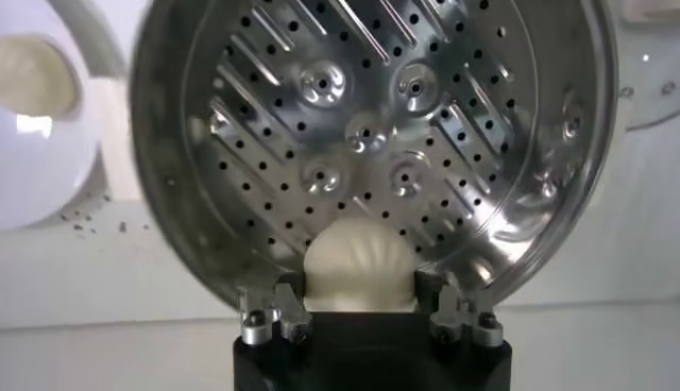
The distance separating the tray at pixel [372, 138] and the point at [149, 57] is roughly 0.158 m.
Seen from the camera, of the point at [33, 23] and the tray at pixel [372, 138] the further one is the point at [33, 23].
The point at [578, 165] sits 0.236 m from the camera.
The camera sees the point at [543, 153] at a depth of 0.269 m.
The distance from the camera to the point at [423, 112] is 0.270 m.
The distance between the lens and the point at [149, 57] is 0.202 m.
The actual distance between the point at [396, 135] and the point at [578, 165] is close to 0.128 m.
